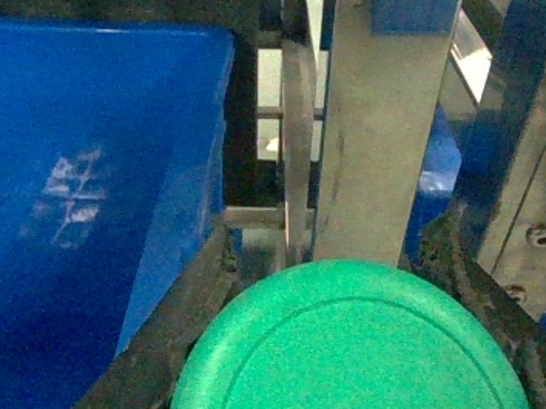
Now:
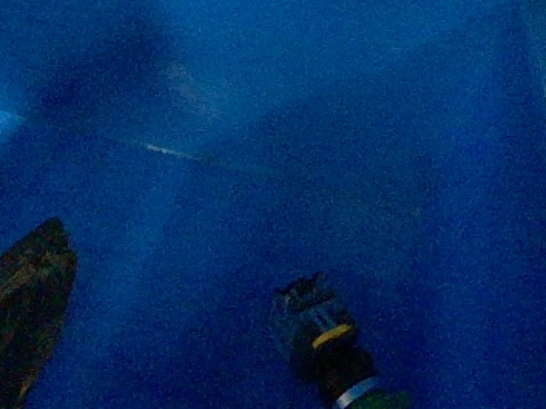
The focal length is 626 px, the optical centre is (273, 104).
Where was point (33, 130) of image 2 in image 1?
out of view
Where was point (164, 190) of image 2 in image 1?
[11, 223]
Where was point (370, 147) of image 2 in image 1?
[156, 160]
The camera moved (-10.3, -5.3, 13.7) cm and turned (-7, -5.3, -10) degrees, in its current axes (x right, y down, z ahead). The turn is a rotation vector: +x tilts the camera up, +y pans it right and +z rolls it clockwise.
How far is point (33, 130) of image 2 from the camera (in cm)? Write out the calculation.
In image 1: out of view, so can't triangulate
Estimated depth ~ 41.3 cm
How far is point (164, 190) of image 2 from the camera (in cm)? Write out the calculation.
In image 1: (11, 223)
Lens distortion: small
With the camera's turn undone = (11, 223) rotated by (7, 5.3, 10) degrees = (70, 103)
Parallax in x = 70 - 164 = -94 px
Pixels from centre = 70 - 273 = -203 px
Depth = (focal length * move right - pixels from centre * move ahead) / parallax = (626 * (-10.3) - (-203) * 13.7) / (-94) = (-6447.8 - (-2781.1)) / (-94) = -3666.7 / (-94) = 39.0 cm
